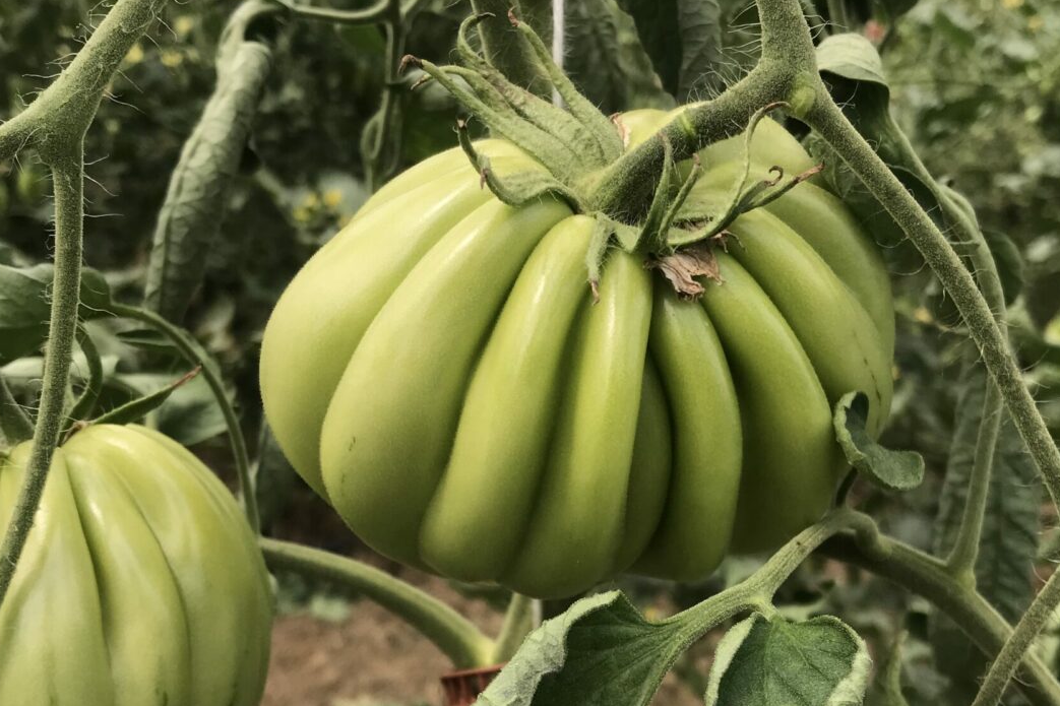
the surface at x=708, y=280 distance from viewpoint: 27.7 centimetres
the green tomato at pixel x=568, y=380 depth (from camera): 27.5 centimetres
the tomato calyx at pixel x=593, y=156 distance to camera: 29.1 centimetres
